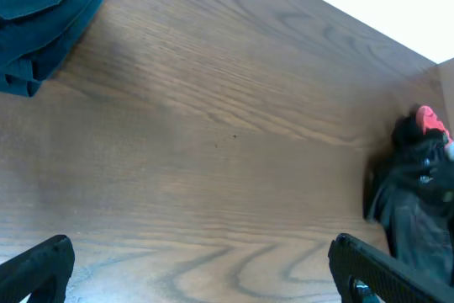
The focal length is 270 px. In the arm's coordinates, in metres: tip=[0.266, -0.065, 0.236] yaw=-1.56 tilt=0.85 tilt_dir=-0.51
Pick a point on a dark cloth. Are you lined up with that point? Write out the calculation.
Dark cloth: at (0, 55)
Going straight down, the gripper lands at: (93, 229)
Offset right in the image: about -0.100 m
Offset up in the image: about 0.145 m
Image right, in the arm's axes = (cos(yaw), sin(yaw)) = (cos(-1.56), sin(-1.56)) = (0.011, -1.000)
Image up, in the arm's axes = (-sin(yaw), cos(yaw)) = (1.000, 0.011)
Move = offset right * image right + offset up * image up = -0.100 * (0.011, -1.000) + 0.145 * (1.000, 0.011) = (0.144, 0.102) m
Target = tip + move = (0.266, -0.065) + (0.144, 0.102) = (0.410, 0.037) m
Length of the move = sqrt(0.144^2 + 0.102^2) = 0.176 m
Lined up (within 0.02 m)? 0.176 >= 0.02, so no
